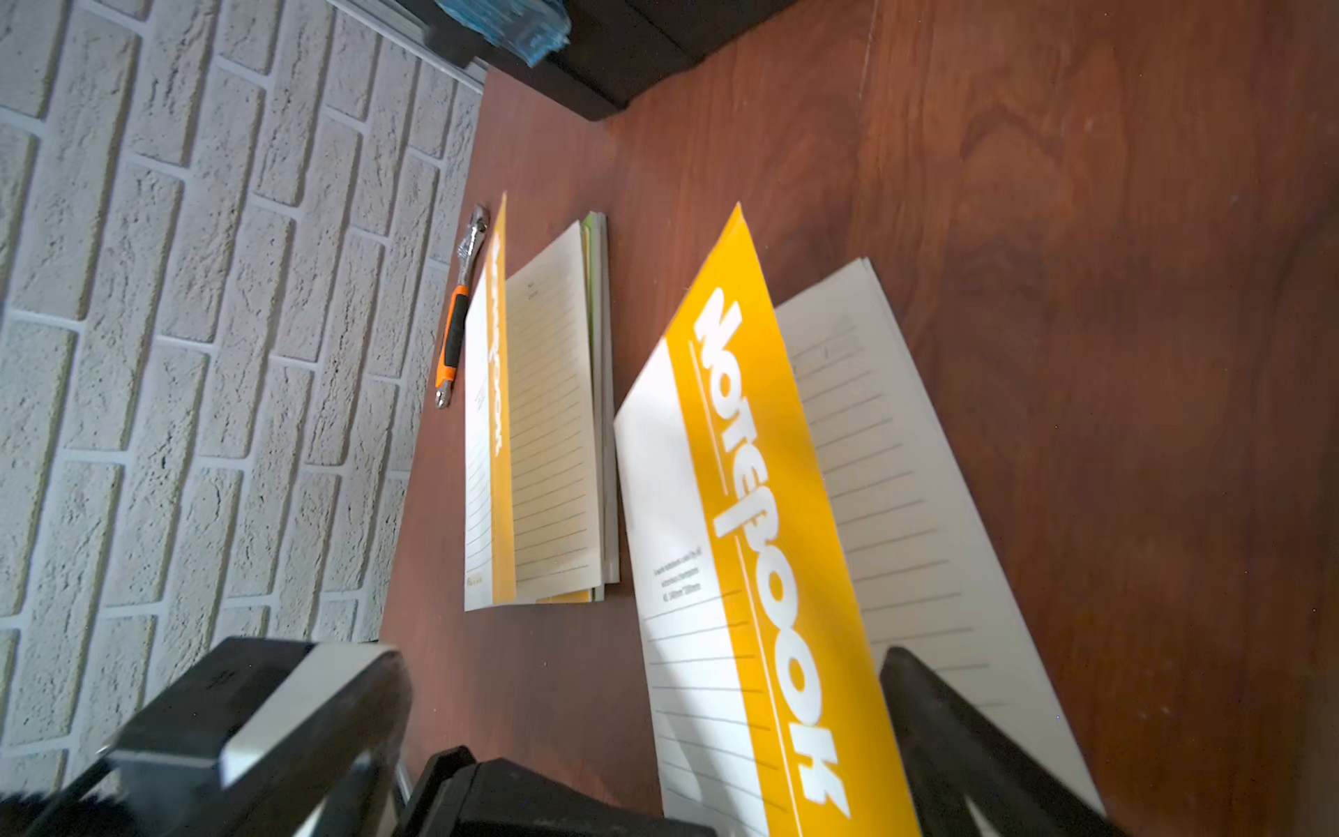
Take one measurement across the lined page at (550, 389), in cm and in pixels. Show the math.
True size ≈ 19.7 cm
Opposite edges: (544, 250), (560, 594)
Apparent size = √((560 - 544)² + (594 - 250)²) = 344 px
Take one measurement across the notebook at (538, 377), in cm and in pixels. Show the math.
True size ≈ 20.2 cm
Opposite edges: (537, 255), (541, 603)
Apparent size = √((541 - 537)² + (603 - 255)²) = 348 px
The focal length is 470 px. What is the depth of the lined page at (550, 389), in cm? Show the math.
Depth = focal length × true size / apparent size = 470 × 19.7 / 344 = 26.9 cm
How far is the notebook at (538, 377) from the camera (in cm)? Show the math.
Depth = focal length × true size / apparent size = 470 × 20.2 / 348 = 27.3 cm
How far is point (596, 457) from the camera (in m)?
0.245
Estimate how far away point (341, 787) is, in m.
0.081
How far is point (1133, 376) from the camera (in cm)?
10.9
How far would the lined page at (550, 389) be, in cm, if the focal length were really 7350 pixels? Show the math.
Depth = focal length × true size / apparent size = 7350 × 19.7 / 344 = 420.9 cm
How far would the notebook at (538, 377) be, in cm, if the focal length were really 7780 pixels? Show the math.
Depth = focal length × true size / apparent size = 7780 × 20.2 / 348 = 451.6 cm
